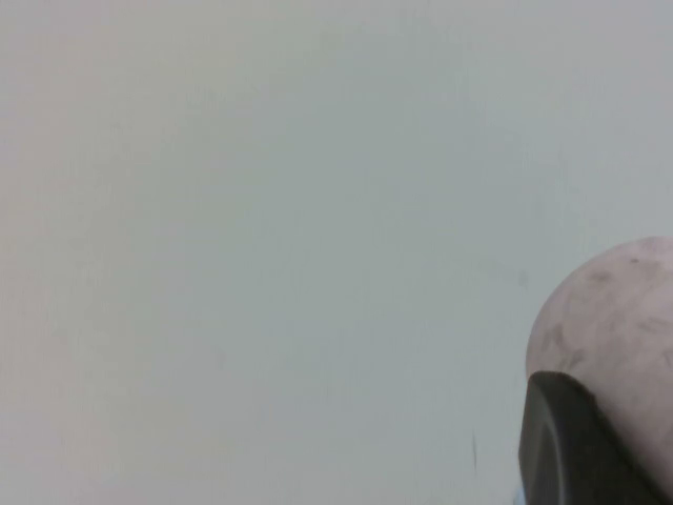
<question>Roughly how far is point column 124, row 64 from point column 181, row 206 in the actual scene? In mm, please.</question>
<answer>Estimated: 92 mm.</answer>
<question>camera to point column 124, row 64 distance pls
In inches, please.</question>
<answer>I'd say 15.5 in.</answer>
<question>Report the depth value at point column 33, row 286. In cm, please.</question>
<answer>About 41.4 cm from the camera.</answer>
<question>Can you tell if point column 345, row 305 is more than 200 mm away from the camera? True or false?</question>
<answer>True</answer>
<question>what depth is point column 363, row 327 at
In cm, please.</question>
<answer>43.0 cm, roughly.</answer>
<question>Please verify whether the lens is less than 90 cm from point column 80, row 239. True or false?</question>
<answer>True</answer>
